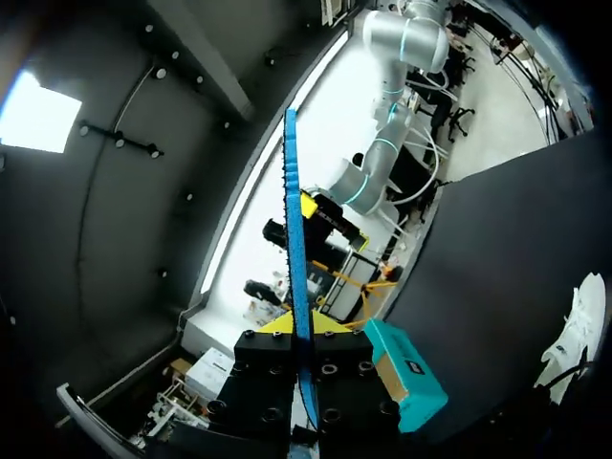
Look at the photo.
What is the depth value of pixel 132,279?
217.8 cm
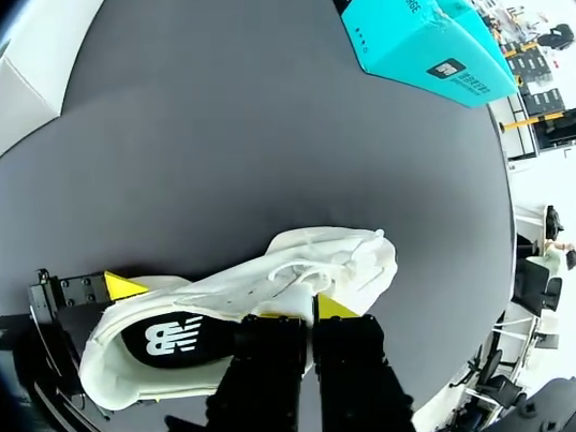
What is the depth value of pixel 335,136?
24.6 cm
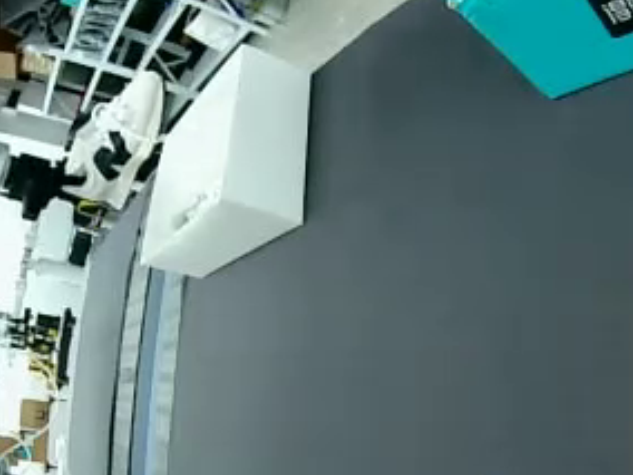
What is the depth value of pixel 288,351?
65.3 cm
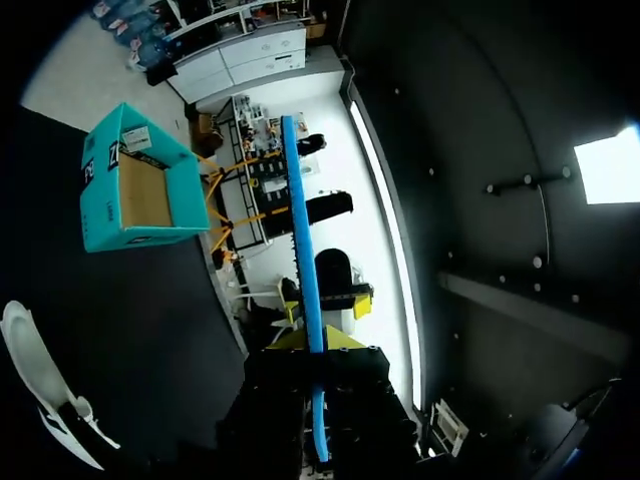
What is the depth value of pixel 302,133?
317.0 cm
